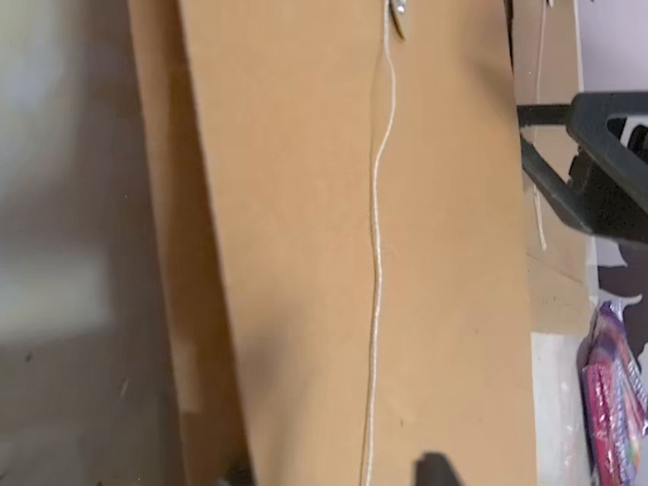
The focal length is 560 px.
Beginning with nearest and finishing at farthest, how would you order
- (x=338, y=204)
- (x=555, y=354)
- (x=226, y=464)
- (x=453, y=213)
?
(x=226, y=464) → (x=338, y=204) → (x=453, y=213) → (x=555, y=354)

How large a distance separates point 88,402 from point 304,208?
5.8cm

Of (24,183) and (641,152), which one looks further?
(641,152)

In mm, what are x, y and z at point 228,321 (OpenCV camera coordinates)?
(-19, 14, 112)

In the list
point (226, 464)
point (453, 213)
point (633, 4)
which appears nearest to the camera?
point (226, 464)

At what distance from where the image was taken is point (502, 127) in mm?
269

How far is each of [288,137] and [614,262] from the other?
63.9cm

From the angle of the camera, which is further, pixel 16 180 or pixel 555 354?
pixel 555 354

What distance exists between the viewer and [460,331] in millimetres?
215

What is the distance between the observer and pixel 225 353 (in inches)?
4.39

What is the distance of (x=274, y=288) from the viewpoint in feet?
0.401

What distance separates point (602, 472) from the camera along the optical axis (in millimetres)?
496

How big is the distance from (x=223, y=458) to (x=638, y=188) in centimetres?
17.7

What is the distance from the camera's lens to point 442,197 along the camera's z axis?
0.203m

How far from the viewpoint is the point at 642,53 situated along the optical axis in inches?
24.00

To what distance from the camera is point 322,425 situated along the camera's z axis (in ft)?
0.450

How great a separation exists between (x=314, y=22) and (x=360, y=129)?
3.2 centimetres

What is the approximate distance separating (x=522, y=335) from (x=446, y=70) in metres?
0.141

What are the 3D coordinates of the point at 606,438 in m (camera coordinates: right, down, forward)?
(0.239, 0.152, 0.486)

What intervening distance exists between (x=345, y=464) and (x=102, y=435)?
0.221 feet

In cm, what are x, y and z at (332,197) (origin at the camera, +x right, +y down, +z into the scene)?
(0.2, -1.2, 14.0)

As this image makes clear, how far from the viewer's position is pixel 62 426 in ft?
0.300

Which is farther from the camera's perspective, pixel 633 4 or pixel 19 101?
pixel 633 4
